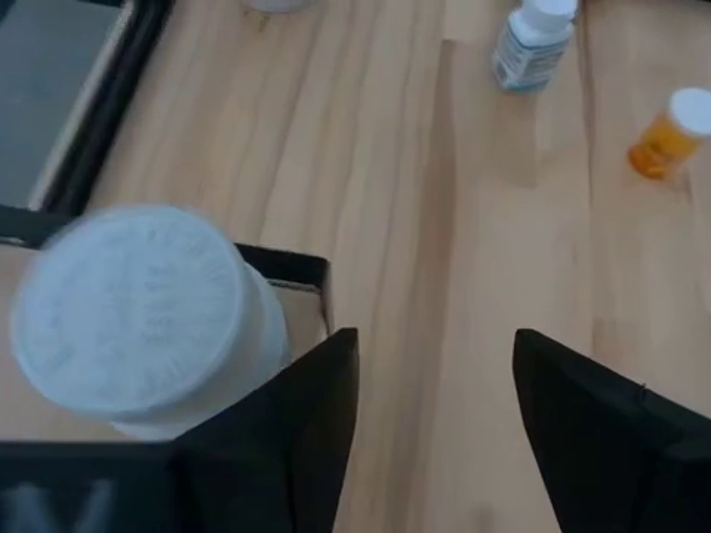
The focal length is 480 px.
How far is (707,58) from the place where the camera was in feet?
1.47

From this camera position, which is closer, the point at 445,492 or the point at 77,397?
the point at 77,397

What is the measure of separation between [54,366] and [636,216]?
410mm

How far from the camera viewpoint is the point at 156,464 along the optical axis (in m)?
0.04

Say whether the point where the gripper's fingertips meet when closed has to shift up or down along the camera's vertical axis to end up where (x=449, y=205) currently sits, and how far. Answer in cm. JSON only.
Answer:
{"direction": "up", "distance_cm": 6.9}

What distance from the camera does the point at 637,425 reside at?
2.37 inches

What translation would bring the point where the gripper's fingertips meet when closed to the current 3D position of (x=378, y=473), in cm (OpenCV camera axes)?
(-0.5, 11.2, 19.7)

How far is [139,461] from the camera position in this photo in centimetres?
3.5

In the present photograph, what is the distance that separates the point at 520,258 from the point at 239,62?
29.5cm

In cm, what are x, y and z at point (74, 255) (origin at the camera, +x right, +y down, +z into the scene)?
(-5.6, -0.2, 10.1)

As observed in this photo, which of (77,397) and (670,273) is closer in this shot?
(77,397)

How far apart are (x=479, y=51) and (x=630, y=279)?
9.86 inches

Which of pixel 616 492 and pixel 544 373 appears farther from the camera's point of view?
pixel 544 373

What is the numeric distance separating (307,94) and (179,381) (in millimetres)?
370

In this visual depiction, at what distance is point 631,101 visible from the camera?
1.390ft

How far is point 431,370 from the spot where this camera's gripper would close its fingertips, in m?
0.23

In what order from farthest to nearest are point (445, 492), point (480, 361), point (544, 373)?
point (480, 361) → point (445, 492) → point (544, 373)

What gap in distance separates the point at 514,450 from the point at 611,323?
122 millimetres

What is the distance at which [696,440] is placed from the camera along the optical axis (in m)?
0.06

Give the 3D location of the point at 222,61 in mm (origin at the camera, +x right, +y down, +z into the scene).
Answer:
(-114, -179, 432)

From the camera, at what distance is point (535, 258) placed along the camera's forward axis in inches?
14.28

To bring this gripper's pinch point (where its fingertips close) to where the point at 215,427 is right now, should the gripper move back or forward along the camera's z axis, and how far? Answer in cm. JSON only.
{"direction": "back", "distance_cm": 4.4}

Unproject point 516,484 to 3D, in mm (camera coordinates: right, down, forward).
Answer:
(105, 143, 302)

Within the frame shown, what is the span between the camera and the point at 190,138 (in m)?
0.40

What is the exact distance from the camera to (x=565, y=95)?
16.71 inches

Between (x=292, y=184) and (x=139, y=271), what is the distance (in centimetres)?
29.4

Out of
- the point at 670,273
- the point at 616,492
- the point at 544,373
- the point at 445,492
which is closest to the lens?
the point at 616,492
